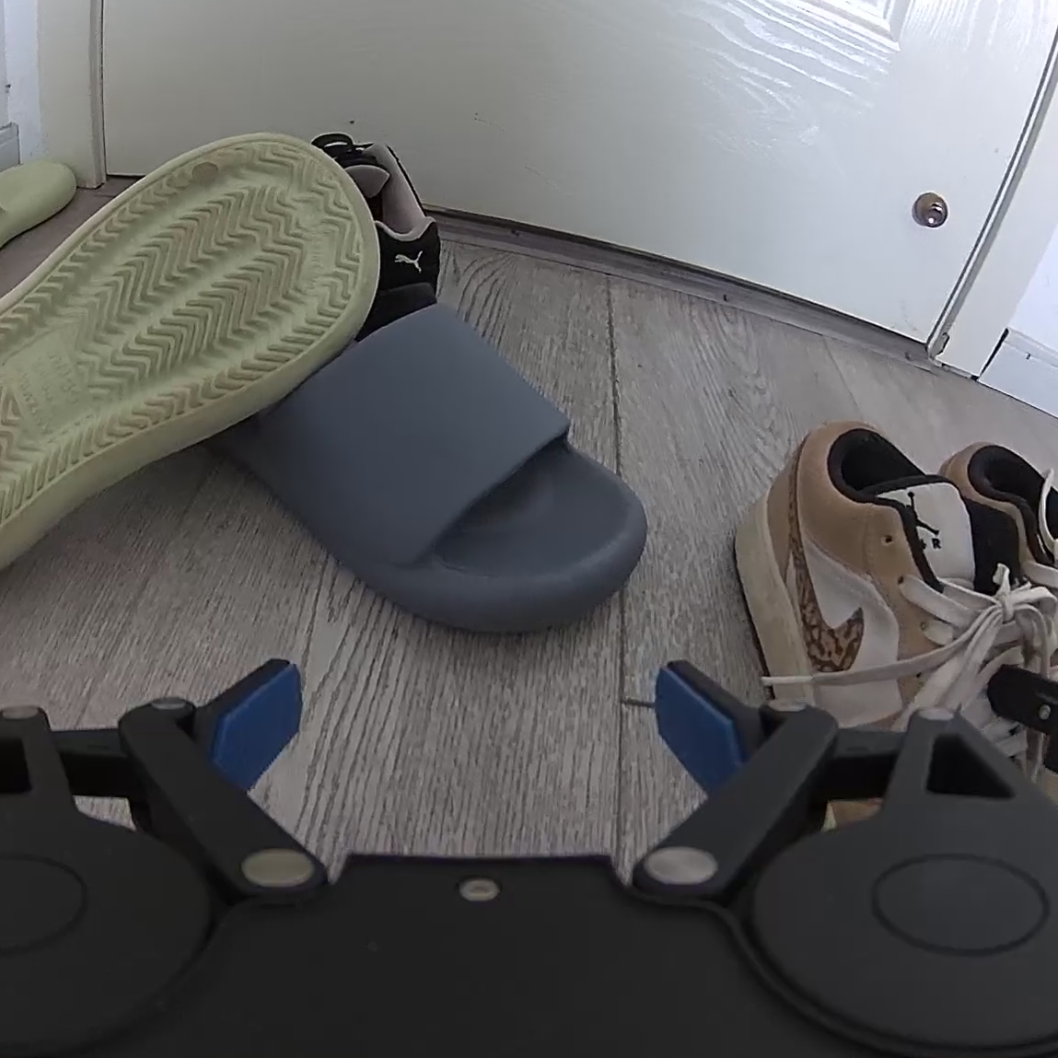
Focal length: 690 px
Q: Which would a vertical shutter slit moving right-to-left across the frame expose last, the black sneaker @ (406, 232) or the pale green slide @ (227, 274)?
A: The pale green slide
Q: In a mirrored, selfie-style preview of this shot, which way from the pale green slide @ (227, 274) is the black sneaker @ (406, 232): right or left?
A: Left
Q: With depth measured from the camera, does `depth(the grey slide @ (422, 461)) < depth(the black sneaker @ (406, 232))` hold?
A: Yes
